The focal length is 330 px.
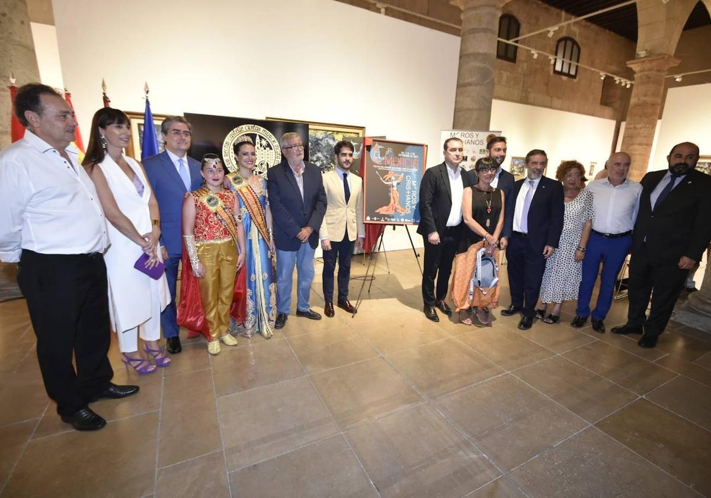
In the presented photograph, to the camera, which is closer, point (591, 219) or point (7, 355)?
point (7, 355)

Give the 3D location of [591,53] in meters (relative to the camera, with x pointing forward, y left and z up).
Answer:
(12.26, -8.68, 7.17)

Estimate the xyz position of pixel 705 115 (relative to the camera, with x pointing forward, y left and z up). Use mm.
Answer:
(7895, -8295, 3148)

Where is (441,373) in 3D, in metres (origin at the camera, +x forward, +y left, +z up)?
(2.73, -0.71, -1.02)

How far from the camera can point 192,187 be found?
9.20 ft

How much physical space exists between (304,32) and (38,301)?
500 centimetres

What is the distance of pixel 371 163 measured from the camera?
3.95 metres

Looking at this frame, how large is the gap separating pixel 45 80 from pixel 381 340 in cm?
633

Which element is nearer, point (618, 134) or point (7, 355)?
point (7, 355)

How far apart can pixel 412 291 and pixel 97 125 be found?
12.3 feet

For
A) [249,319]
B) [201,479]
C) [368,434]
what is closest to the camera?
[201,479]

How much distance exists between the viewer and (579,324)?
3.64 metres

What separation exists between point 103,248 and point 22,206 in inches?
16.6

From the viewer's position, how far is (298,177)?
10.6 ft

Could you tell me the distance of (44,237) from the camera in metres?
1.75

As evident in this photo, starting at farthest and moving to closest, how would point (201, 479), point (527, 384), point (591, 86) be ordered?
point (591, 86)
point (527, 384)
point (201, 479)

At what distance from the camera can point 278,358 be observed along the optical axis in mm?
2881

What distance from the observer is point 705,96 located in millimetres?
7816

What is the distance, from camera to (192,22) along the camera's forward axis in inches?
176

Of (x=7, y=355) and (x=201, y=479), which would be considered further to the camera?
(x=7, y=355)

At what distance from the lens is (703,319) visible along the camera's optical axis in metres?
3.73

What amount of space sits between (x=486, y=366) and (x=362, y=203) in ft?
6.92

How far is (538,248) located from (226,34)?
4.89 m
